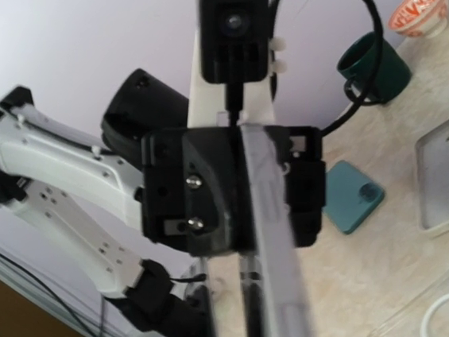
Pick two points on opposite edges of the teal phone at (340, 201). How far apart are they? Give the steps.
Physical span: about 7.2 cm
Endpoints: (328, 216), (365, 175)
Span in the image = sqrt((365 - 328)^2 + (216 - 175)^2) = 55 px
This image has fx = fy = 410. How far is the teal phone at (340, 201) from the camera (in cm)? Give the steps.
Distance = focal length * physical span / span in the image = 410 * 7.2 / 55 = 53.7 cm
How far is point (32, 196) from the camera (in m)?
0.438
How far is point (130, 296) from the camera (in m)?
0.515
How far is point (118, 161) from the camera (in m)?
0.355
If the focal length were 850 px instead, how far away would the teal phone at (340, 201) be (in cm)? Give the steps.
Distance = focal length * physical span / span in the image = 850 * 7.2 / 55 = 111.3 cm
